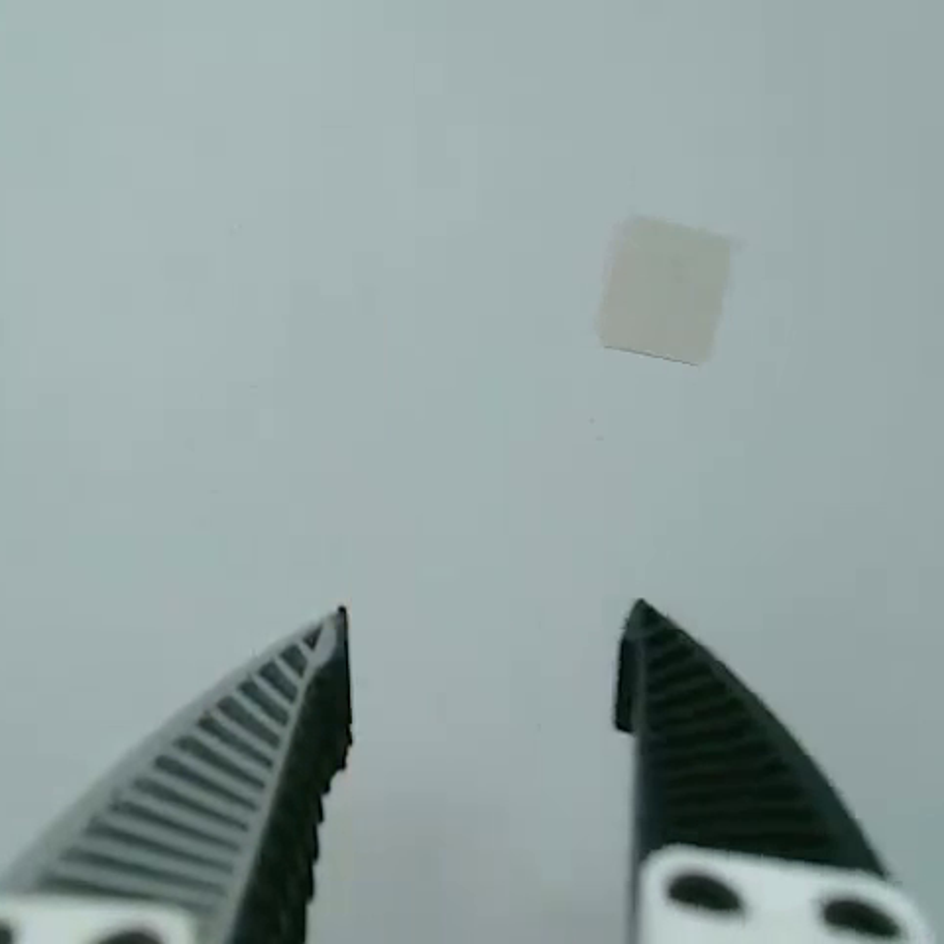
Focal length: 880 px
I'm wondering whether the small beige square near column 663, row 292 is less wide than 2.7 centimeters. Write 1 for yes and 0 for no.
0
